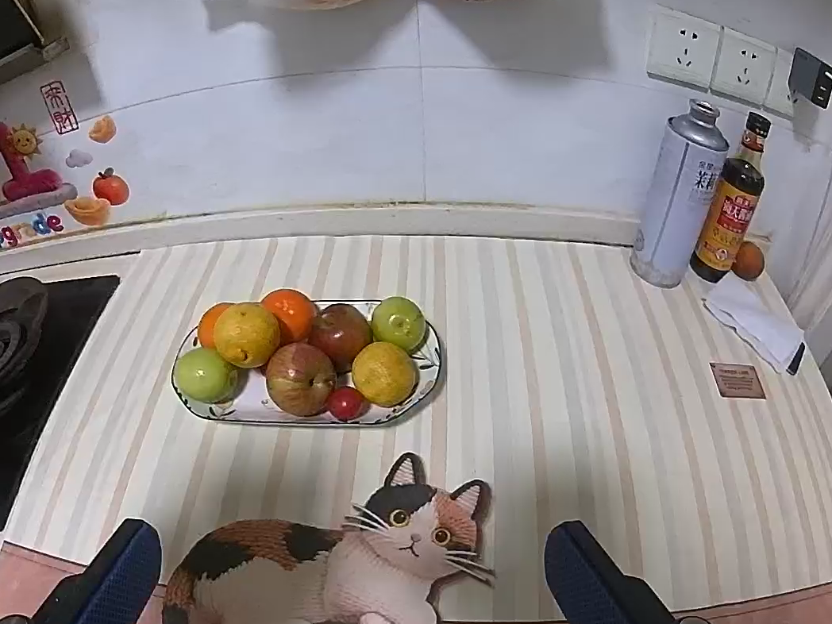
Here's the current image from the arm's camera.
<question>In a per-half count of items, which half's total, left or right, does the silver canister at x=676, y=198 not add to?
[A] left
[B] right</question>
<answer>A</answer>
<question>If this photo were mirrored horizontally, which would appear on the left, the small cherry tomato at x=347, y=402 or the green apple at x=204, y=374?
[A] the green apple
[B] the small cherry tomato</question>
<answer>B</answer>
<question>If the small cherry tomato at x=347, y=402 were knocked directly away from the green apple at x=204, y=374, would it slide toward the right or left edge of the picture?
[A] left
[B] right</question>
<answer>B</answer>
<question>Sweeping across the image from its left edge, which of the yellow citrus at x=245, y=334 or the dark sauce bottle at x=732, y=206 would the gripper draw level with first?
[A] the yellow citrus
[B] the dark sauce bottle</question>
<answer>A</answer>
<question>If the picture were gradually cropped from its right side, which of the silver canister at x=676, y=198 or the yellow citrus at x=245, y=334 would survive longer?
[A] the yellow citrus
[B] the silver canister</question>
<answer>A</answer>
